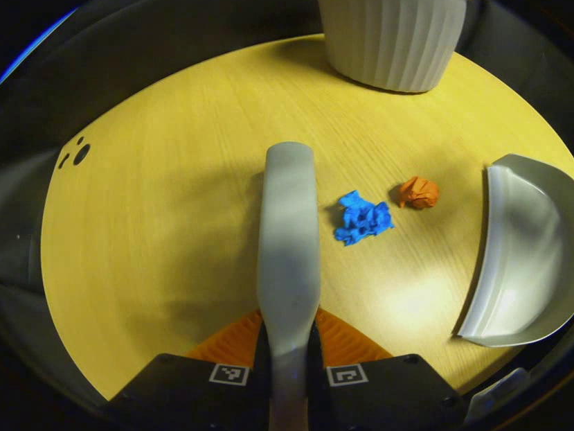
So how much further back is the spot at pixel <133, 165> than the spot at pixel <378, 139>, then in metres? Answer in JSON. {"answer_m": 0.033}
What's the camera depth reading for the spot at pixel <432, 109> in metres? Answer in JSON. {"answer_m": 0.204}
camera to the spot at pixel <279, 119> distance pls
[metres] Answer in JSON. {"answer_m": 0.218}
